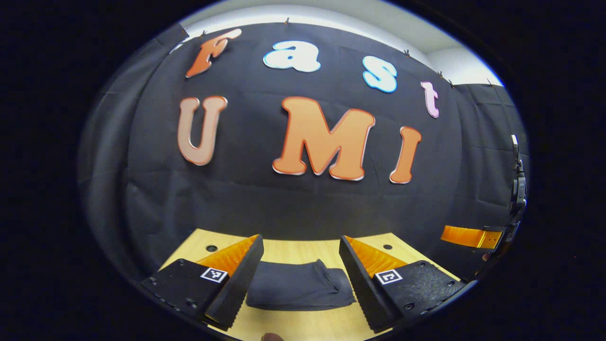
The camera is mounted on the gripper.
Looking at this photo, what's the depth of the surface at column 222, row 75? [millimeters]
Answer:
322 mm
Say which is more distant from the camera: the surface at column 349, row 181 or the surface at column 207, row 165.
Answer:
The surface at column 349, row 181
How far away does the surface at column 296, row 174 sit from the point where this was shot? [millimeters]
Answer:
446 mm
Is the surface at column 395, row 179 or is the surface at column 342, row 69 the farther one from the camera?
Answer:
The surface at column 395, row 179
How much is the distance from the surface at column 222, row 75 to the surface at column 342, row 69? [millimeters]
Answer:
382 mm
